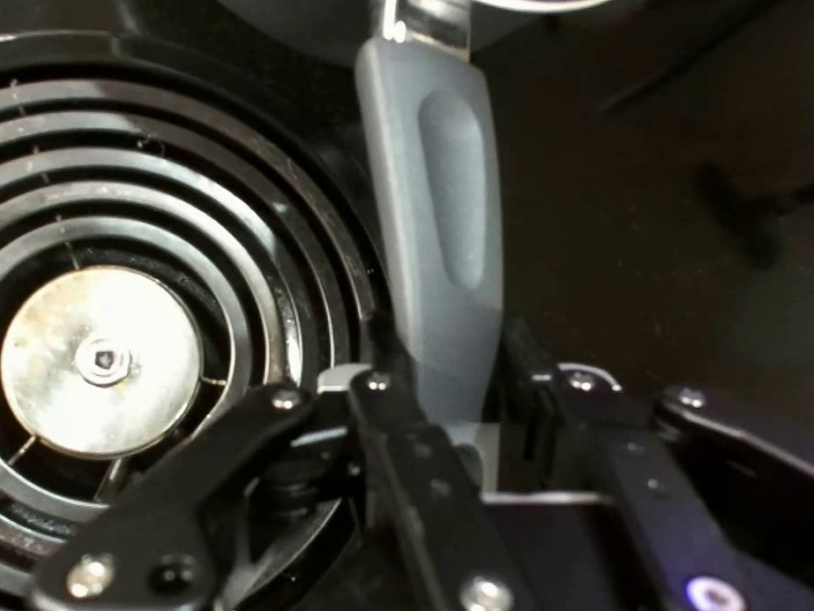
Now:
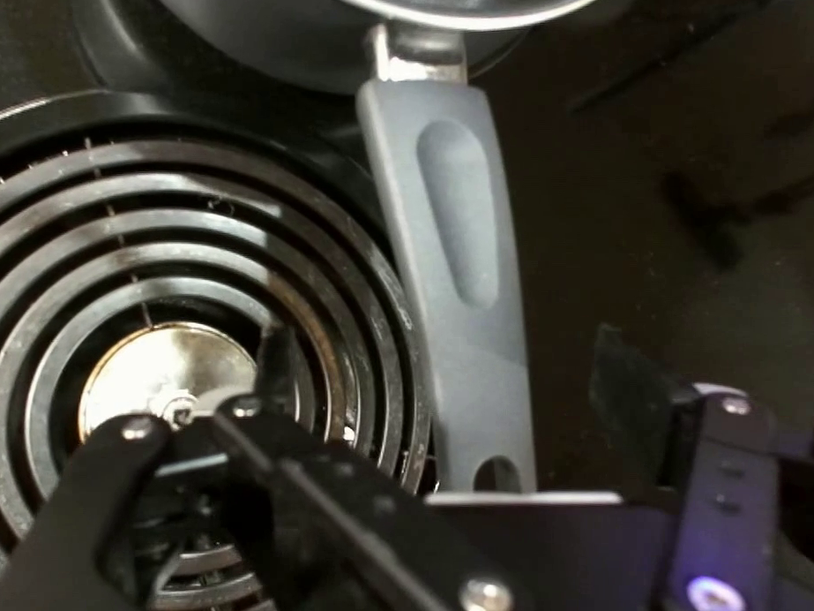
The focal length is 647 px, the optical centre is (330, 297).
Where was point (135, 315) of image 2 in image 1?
[60, 255]
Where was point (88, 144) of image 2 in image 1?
[14, 83]
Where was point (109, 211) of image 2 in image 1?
[34, 149]
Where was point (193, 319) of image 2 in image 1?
[122, 261]
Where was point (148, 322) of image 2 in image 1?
[74, 263]
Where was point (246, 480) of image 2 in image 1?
on the gripper
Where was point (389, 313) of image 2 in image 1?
[336, 260]
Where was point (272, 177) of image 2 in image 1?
[207, 116]
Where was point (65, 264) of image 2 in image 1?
out of view
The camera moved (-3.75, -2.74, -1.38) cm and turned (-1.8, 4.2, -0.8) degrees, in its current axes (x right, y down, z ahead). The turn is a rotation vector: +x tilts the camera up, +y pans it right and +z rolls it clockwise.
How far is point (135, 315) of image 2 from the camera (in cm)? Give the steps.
Same point in image 1: (60, 255)
Lens distortion: small
Corrected for the turn = (60, 255) rotated by (1.8, -4.2, 0.8) degrees = (2, 228)
Disparity in x = 2 − 135 = -133 px
Pixels from centre = 2 − 330 = -328 px
Depth = (focal length × move right − pixels from centre × move ahead) / disparity = (647 × (-3.75) − (-328) × (-1.38)) / (-133) = (-2426.25 − 452.64) / (-133) = -2878.89 / (-133) = 21.6 cm
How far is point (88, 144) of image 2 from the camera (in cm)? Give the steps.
Same point in image 1: (14, 83)
Lens distortion: small
Corrected for the turn = (14, 83) rotated by (1.8, -4.2, 0.8) degrees = (-48, 46)
Disparity in x = -48 − 88 = -136 px
Pixels from centre = -48 − 330 = -378 px
Depth = (focal length × move right − pixels from centre × move ahead) / disparity = (647 × (-3.75) − (-378) × (-1.38)) / (-136) = (-2426.25 − 521.64) / (-136) = -2947.89 / (-136) = 21.7 cm
